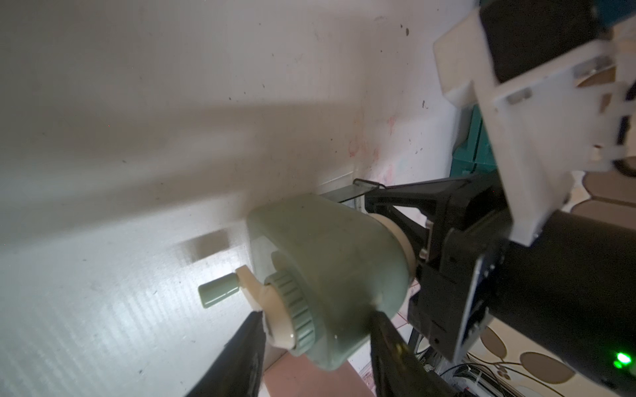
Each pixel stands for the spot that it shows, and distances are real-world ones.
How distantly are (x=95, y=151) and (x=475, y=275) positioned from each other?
0.550ft

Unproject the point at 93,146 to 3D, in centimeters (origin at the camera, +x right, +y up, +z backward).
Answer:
(-9.0, 2.0, -8.9)

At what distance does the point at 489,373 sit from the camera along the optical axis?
0.626 metres

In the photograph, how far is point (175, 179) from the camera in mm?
110

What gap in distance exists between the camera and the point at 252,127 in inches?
4.93

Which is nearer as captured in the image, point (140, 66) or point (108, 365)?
point (140, 66)

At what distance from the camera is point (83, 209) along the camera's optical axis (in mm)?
93

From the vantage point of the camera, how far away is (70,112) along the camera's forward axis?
0.272 feet

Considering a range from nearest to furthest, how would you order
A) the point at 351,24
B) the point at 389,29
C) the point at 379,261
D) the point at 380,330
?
the point at 380,330 → the point at 379,261 → the point at 351,24 → the point at 389,29

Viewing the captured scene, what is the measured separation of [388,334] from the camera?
0.079m

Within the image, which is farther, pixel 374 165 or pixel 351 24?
pixel 374 165

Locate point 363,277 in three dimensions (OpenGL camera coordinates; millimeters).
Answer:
(20, -32, -95)

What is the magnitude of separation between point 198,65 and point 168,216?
7.0cm

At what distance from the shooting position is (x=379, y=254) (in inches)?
4.06

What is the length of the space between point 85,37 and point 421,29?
0.723 ft

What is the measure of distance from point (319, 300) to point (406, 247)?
2.21 inches

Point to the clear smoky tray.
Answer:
(340,196)

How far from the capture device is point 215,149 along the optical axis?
11.7 cm
